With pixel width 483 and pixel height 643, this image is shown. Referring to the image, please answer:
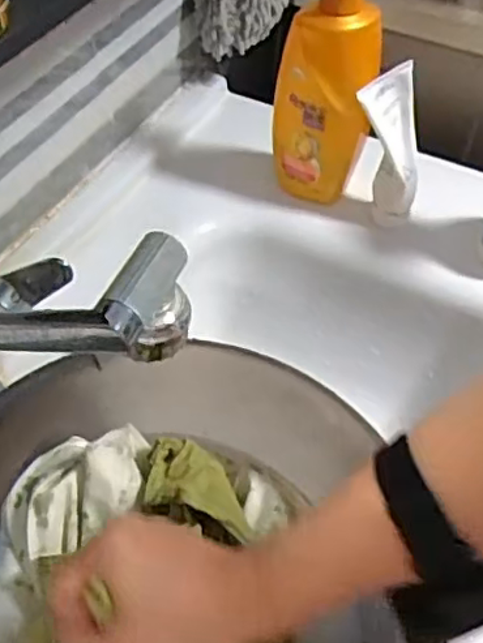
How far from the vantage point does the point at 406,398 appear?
74.5 centimetres

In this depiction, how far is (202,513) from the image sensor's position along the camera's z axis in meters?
0.526

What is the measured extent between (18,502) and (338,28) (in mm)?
487

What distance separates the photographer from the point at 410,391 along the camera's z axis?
74.5 cm

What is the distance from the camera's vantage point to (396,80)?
2.254 ft

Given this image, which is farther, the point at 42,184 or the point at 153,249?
the point at 42,184

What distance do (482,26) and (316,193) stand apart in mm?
261

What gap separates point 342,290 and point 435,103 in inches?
9.99

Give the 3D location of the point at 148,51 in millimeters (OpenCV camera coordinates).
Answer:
(-99, -286, 768)

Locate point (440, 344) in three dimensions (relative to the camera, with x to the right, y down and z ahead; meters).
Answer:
(0.193, 0.023, 0.740)

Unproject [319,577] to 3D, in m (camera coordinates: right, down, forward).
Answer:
(0.037, 0.124, 0.363)

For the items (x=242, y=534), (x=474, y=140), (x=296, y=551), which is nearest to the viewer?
(x=296, y=551)

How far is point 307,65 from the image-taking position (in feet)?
2.186

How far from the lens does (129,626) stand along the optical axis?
0.352 m

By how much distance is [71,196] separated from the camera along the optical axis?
73.6cm

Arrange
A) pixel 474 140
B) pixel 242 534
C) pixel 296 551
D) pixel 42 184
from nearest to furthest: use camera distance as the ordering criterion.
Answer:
pixel 296 551 < pixel 242 534 < pixel 42 184 < pixel 474 140

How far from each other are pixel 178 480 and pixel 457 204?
49.6cm

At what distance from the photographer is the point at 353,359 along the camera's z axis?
0.760m

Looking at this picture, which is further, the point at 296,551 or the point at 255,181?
the point at 255,181

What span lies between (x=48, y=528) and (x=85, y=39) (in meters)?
0.430

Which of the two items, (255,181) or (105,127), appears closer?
(105,127)

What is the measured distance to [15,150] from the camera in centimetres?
62.4

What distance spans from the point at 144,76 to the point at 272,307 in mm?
281
